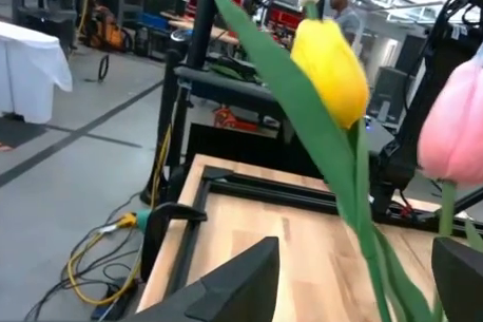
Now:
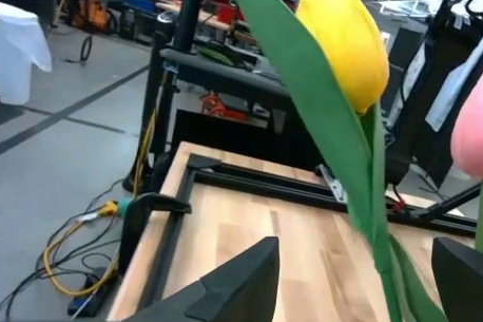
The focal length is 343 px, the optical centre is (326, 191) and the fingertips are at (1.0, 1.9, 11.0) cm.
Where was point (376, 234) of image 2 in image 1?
[360, 228]
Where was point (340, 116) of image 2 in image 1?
[328, 132]
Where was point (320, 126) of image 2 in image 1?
[312, 141]
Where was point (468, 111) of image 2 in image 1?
[429, 125]
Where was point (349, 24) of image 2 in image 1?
[332, 58]
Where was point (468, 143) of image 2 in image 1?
[428, 150]
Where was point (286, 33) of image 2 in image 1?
[281, 70]
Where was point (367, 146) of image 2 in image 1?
[352, 155]
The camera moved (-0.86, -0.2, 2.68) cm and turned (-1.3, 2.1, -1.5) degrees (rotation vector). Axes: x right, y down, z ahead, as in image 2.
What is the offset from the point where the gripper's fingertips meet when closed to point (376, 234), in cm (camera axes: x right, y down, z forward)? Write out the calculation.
Same point in image 1: (360, 228)
Lens distortion: small
Corrected for the turn = (360, 228) rotated by (1.3, -2.1, 1.5) degrees = (346, 221)
Disparity in x = 346 - 376 = -30 px
Pixels from centre = 346 - 326 = 20 px
Depth = (focal length * move right - pixels from centre * move ahead) / disparity = (343 * (-0.86) - 20 * 2.68) / (-30) = (-294.98 - 53.6) / (-30) = -348.58 / (-30) = 11.6 cm
Right of the camera = (x - centre x) * depth / focal length = (376 - 326) * 11.6 / 343 = 1.7 cm
Down from the camera = (y - centre y) * depth / focal length = (234 - 191) * 11.6 / 343 = 1.5 cm
Offset = (right, down, depth) - fingertips = (1.7, 1.5, 11.6) - (1.0, 1.9, 11.0) = (0.7, -0.4, 0.6) cm
Between the fingers? maybe
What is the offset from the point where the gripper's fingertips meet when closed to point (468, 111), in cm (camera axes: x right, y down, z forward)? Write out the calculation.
Same point in image 1: (429, 125)
Lens distortion: small
Corrected for the turn = (429, 125) rotated by (1.3, -2.1, 1.5) degrees = (418, 120)
Disparity in x = 418 - 468 = -50 px
Pixels from centre = 418 - 326 = 92 px
Depth = (focal length * move right - pixels from centre * move ahead) / disparity = (343 * (-0.86) - 92 * 2.68) / (-50) = (-294.98 - 246.56) / (-50) = -541.54 / (-50) = 10.8 cm
Right of the camera = (x - centre x) * depth / focal length = (468 - 326) * 10.8 / 343 = 4.5 cm
Down from the camera = (y - centre y) * depth / focal length = (111 - 191) * 10.8 / 343 = -2.5 cm
Offset = (right, down, depth) - fingertips = (4.5, -2.5, 10.8) - (1.0, 1.9, 11.0) = (3.5, -4.4, -0.2) cm
Between the fingers? no
